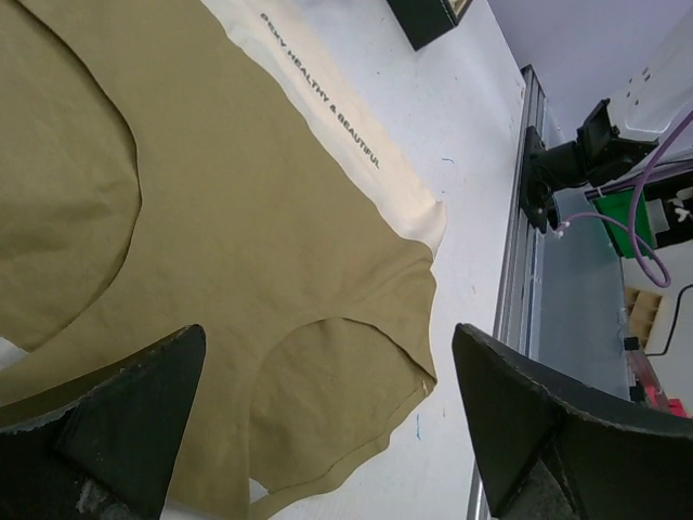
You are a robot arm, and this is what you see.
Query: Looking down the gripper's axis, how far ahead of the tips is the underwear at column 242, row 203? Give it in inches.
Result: ~3.3 in
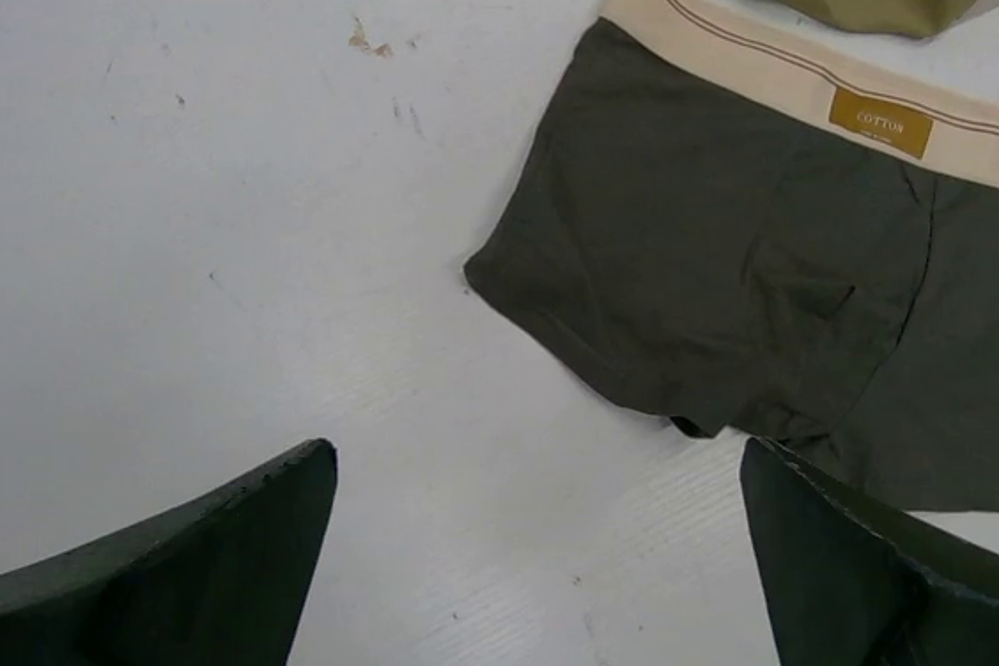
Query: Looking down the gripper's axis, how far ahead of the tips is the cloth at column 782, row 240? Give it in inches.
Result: ~7.8 in
